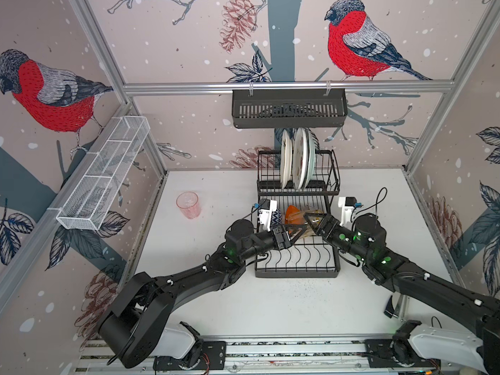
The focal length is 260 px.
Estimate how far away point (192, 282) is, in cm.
52.6
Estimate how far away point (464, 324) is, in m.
0.470
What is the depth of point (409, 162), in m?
1.240
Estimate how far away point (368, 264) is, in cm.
62.2
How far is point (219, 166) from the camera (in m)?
1.265
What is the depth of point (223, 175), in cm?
123.2
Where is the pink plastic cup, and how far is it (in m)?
(190, 202), 1.031 m
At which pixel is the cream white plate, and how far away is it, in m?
(286, 147), 0.762 m
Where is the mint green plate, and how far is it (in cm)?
(306, 143), 76.7 cm
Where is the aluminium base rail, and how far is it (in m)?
(322, 361), 0.738 m
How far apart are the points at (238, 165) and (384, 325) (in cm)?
87.7
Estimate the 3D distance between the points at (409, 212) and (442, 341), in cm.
62.0
